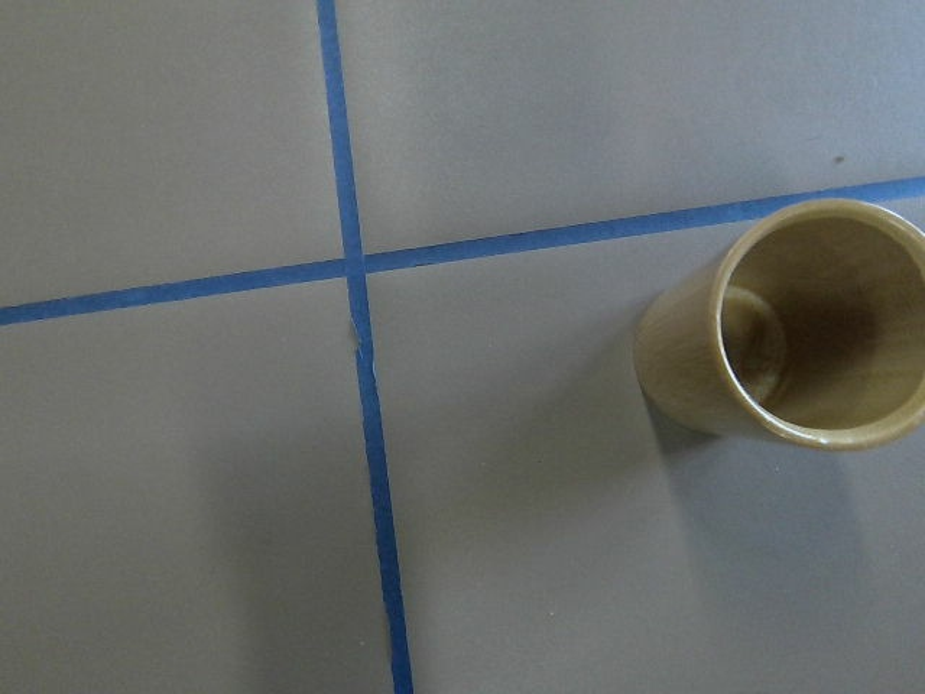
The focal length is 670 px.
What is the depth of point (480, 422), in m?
0.349
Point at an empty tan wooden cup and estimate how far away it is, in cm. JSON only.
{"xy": [779, 326], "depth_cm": 33.5}
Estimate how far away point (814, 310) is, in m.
0.302
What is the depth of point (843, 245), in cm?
24.4
